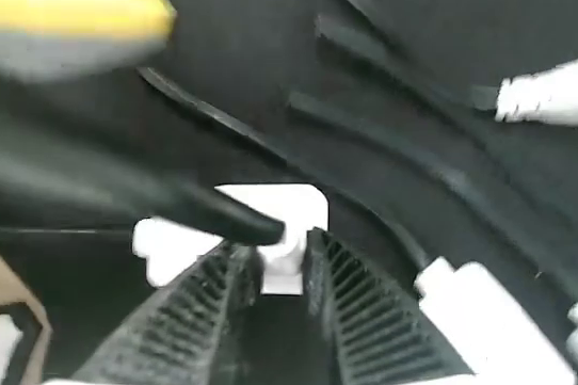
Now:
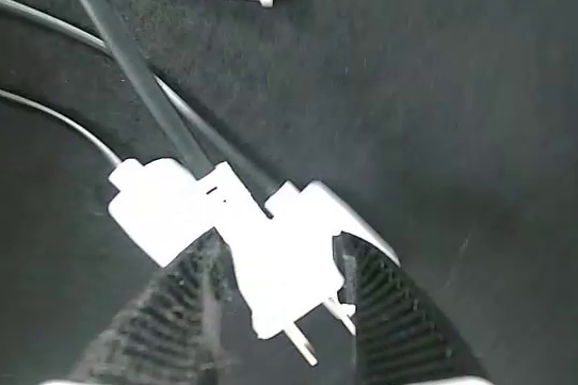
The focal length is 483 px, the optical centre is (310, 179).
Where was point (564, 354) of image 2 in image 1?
out of view
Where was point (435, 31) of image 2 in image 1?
out of view
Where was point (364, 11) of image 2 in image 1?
out of view
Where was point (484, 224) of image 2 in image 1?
out of view
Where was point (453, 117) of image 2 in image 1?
out of view
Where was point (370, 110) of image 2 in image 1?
out of view
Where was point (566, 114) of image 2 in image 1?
out of view
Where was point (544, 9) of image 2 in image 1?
out of view
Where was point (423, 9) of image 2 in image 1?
out of view
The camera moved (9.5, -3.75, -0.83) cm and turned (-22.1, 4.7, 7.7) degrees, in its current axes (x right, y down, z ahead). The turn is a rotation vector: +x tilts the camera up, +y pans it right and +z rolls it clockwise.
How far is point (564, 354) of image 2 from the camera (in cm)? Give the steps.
Same point in image 1: out of view, so can't triangulate
Depth by eye ≈ 23.0 cm
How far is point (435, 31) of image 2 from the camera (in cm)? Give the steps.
Same point in image 1: out of view, so can't triangulate
Depth by eye ≈ 18.9 cm
